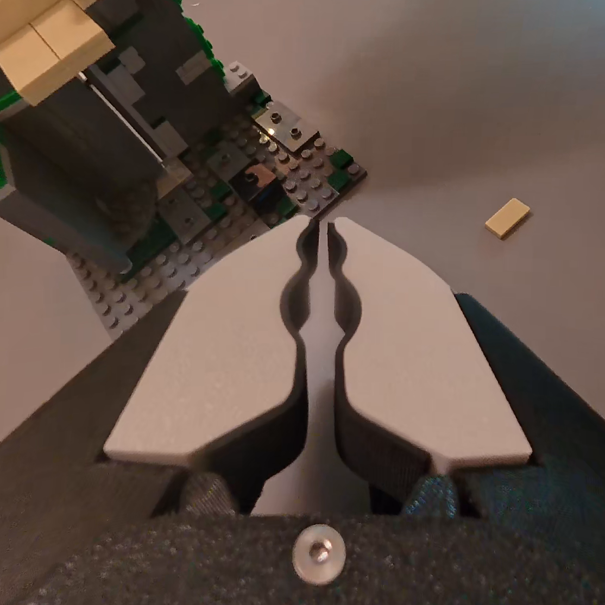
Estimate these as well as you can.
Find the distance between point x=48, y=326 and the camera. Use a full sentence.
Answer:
The depth of point x=48, y=326 is 21.0 cm.
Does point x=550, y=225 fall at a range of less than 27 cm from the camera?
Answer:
Yes.
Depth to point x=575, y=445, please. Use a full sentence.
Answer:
From where the picture was taken, point x=575, y=445 is about 6.6 cm away.
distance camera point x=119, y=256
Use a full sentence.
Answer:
From the viewpoint of this photo, point x=119, y=256 is 19.3 cm away.
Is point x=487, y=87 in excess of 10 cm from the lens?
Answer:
Yes.
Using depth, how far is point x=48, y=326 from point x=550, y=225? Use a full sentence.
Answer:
A straight line from point x=48, y=326 to point x=550, y=225 would be 21.9 cm long.
